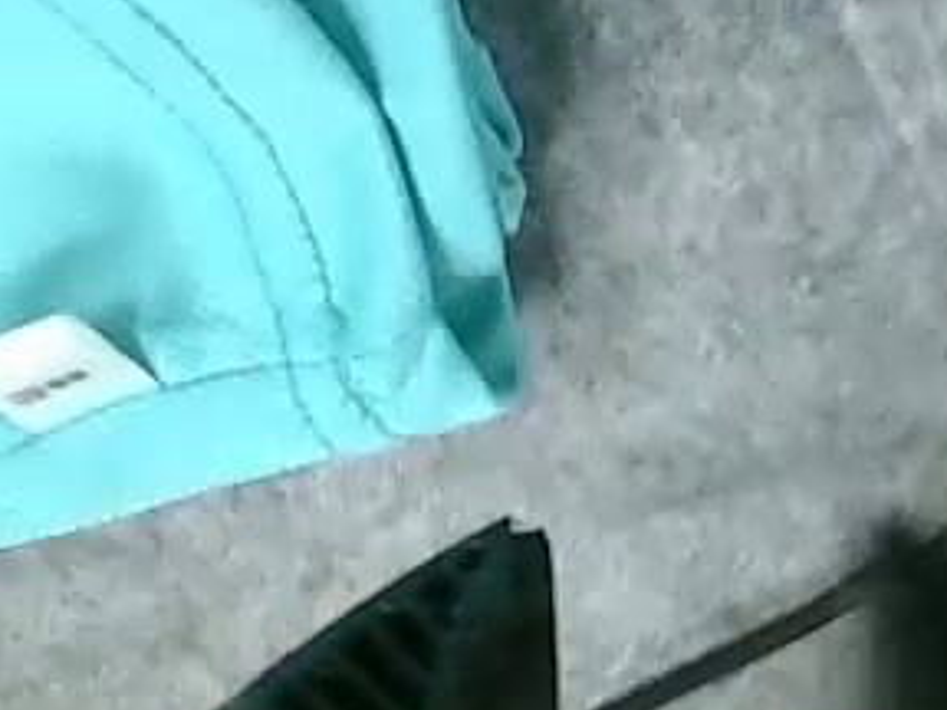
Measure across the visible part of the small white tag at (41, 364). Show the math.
Physical size ≈ 1.2 cm
Endpoints: (26, 324), (63, 422)
Apparent size = √((63 - 26)² + (422 - 324)²) = 105 px
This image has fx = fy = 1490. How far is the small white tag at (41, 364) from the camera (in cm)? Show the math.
Distance = focal length · physical size / apparent size = 1490 · 1.2 / 105 = 17.0 cm
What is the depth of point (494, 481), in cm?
18.2
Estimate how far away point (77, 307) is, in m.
0.160
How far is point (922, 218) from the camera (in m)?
0.162
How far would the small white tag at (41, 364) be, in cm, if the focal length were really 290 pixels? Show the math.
Distance = focal length · physical size / apparent size = 290 · 1.2 / 105 = 3.3 cm
